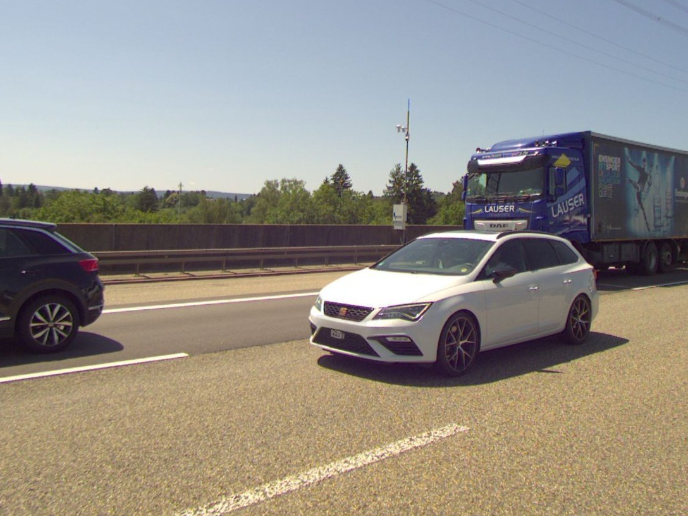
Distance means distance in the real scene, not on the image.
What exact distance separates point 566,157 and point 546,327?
9.70m

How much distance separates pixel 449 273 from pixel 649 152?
49.5ft

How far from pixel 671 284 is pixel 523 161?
15.6 feet

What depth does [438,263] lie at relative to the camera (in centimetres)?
823

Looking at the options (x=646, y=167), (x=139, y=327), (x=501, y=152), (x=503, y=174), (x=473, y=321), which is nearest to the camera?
(x=473, y=321)

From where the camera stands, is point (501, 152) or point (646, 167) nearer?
point (501, 152)

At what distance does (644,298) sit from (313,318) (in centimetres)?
902

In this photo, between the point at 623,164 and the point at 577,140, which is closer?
the point at 577,140

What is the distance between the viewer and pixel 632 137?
18492 millimetres

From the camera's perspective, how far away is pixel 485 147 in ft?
56.1

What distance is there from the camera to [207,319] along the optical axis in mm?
9648

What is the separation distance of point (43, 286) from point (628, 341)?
23.9 feet

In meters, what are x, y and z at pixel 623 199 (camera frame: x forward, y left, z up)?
(18.17, -7.88, 1.61)

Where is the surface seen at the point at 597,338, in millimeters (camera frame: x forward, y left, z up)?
(8531, -3329, -1014)

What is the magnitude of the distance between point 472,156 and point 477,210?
4.67 feet

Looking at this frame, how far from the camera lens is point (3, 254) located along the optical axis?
6770 millimetres

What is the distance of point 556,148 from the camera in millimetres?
15894

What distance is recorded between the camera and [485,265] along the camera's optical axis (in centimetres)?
793

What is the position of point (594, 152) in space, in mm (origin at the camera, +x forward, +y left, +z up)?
(16913, -6622, 2720)

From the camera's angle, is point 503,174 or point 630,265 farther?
point 630,265

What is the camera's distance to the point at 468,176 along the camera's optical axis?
690 inches

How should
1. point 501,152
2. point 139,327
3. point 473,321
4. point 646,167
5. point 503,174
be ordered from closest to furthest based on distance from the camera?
point 473,321, point 139,327, point 501,152, point 503,174, point 646,167

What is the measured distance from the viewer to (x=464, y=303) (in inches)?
252
